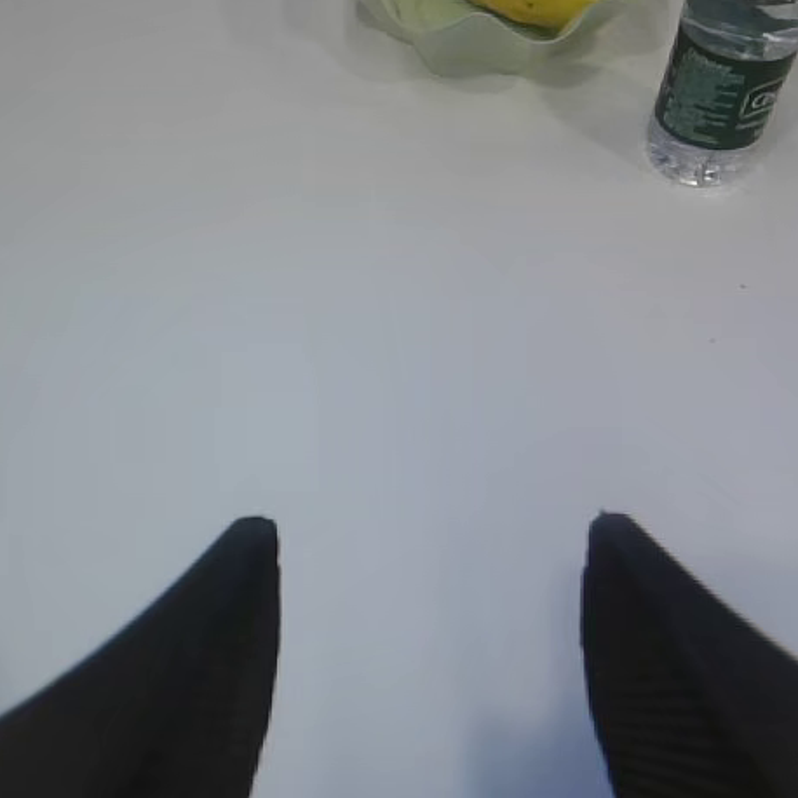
Lining up the fingers on the bottle at (x=750, y=9) means moving them fifteen centimetres right and eight centimetres up.
The remaining forward travel before the fingers are even with the bottle at (x=750, y=9) is thirty-two centimetres.
